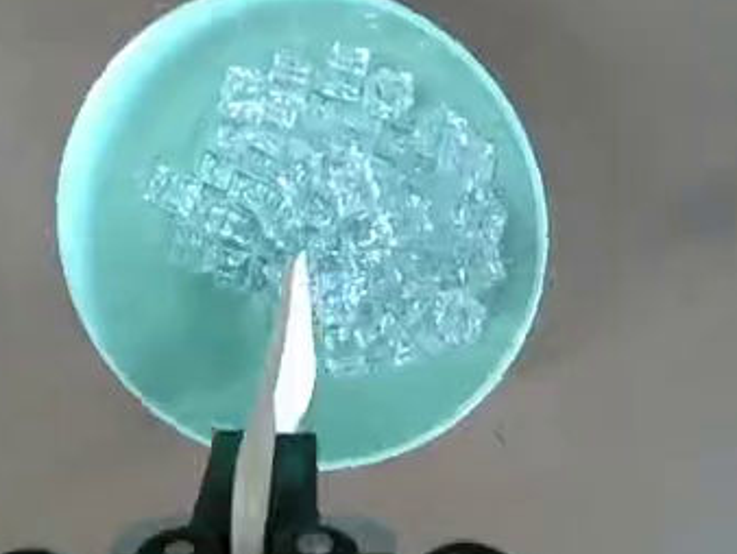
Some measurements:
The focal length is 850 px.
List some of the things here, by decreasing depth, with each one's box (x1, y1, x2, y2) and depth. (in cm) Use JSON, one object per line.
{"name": "clear plastic cube", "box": [220, 65, 266, 124], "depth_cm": 38.8}
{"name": "clear plastic cube", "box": [364, 68, 414, 120], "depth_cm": 37.5}

